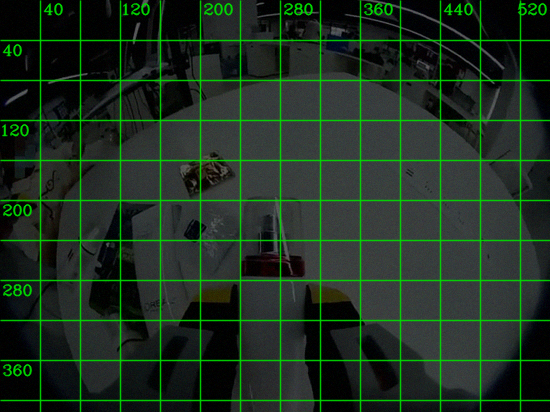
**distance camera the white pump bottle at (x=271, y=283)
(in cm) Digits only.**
9.0

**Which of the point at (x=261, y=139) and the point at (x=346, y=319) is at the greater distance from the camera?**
point at (x=261, y=139)

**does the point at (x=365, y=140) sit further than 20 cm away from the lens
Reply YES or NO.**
YES

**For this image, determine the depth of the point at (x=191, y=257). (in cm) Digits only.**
16.3

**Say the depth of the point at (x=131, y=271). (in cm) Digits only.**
14.4

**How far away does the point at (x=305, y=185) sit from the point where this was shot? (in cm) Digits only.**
21.4

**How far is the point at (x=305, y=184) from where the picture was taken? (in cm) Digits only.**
21.4

